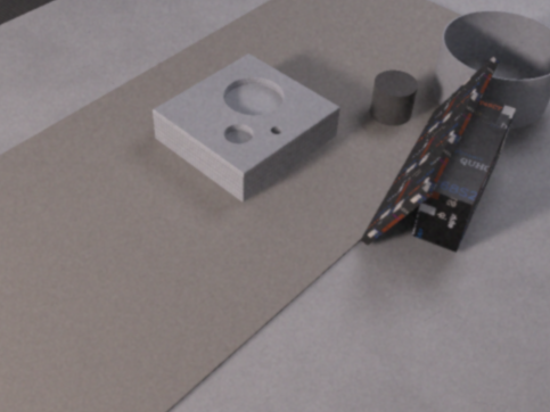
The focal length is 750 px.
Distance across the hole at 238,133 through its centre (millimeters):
23 mm
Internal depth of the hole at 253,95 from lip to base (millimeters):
8 mm
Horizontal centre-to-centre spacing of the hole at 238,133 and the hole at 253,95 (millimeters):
49 mm
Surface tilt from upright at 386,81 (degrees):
90°
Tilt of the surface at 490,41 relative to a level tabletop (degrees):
88°
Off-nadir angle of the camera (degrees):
43°
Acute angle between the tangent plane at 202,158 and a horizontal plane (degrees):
90°
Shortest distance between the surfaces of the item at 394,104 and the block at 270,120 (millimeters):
40 mm
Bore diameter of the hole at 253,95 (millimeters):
50 mm
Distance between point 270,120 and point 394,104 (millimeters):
107 mm
